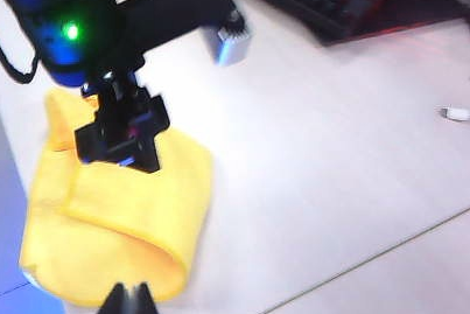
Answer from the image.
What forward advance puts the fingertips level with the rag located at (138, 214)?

24.8 centimeters

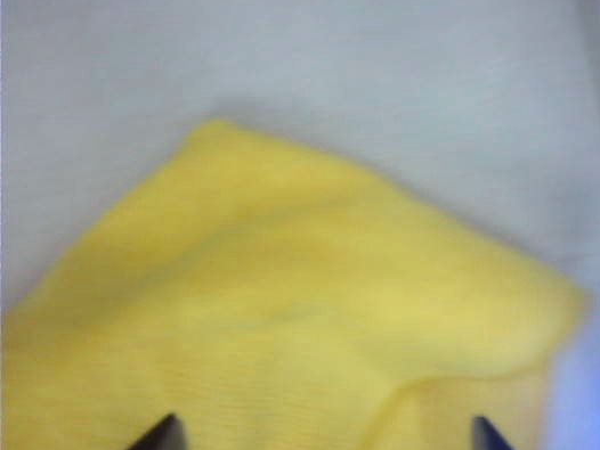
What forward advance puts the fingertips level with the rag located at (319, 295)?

9.0 centimeters

